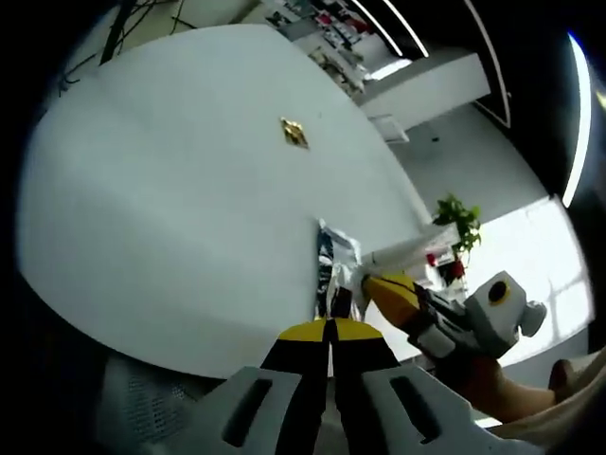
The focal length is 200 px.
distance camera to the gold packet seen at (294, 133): 35.4 centimetres.
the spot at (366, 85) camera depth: 229.0 centimetres.
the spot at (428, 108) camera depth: 207.3 centimetres.
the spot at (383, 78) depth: 212.0 centimetres.
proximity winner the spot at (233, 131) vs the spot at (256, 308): The spot at (256, 308).
